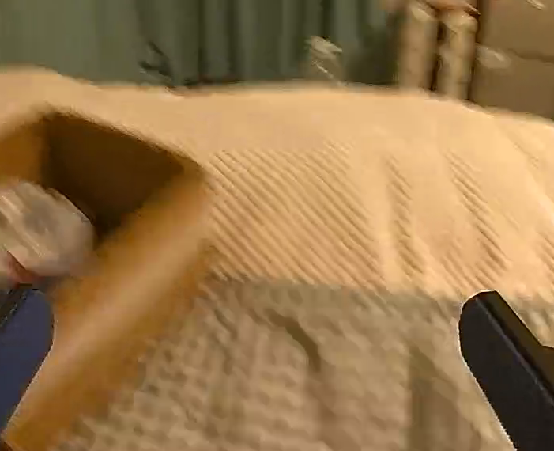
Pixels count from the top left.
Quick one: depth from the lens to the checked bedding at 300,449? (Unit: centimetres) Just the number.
36.0
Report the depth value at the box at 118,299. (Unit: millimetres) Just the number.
347
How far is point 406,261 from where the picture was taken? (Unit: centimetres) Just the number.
49.1
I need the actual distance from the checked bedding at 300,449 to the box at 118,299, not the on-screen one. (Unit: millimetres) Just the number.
183
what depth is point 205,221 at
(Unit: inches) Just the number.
17.4
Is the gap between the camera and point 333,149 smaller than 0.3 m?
No.
